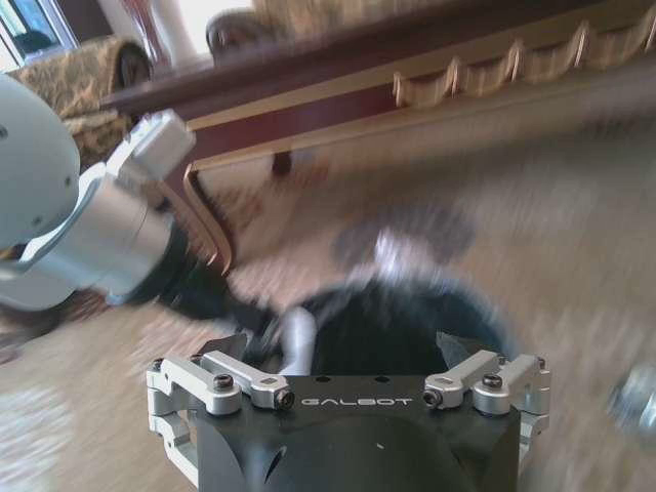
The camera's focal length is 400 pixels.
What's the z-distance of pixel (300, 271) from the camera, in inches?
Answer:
Approx. 41 inches
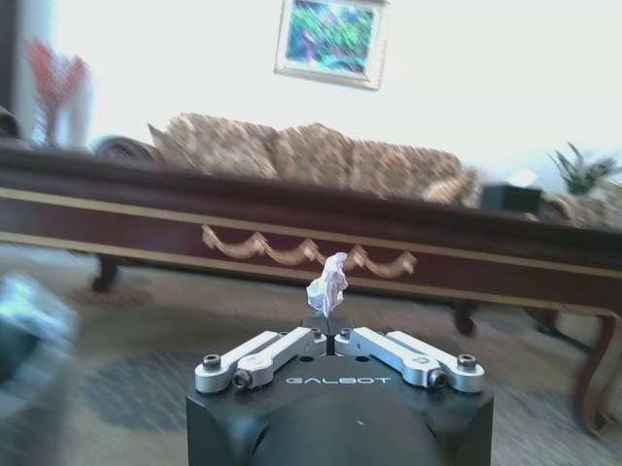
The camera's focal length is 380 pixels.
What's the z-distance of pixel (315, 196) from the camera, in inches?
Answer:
Approx. 31 inches
